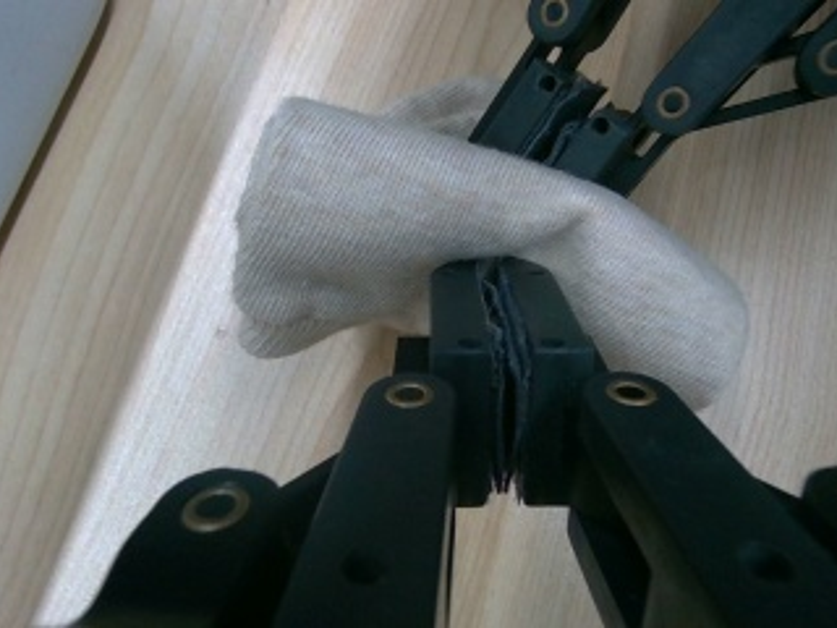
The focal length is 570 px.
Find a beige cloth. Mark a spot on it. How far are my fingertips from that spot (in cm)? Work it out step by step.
Where the fingertips would meet: pixel (495, 351), depth ≈ 11.4 cm
Beige cloth: pixel (380, 202), depth ≈ 8.4 cm
Ahead = object depth - fingertip depth = 8.4 - 11.4 = -3.0 cm
Right of the fingertips ≈ -1.9 cm
Down from the fingertips ≈ -2.4 cm
Distance = sqrt(ahead^2 + right^2 + down^2) = sqrt((-3.0)^2 + (-1.9)^2 + (-2.4)^2) = 4.3 cm
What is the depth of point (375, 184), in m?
0.083
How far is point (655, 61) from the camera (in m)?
0.152
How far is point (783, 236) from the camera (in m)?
0.142
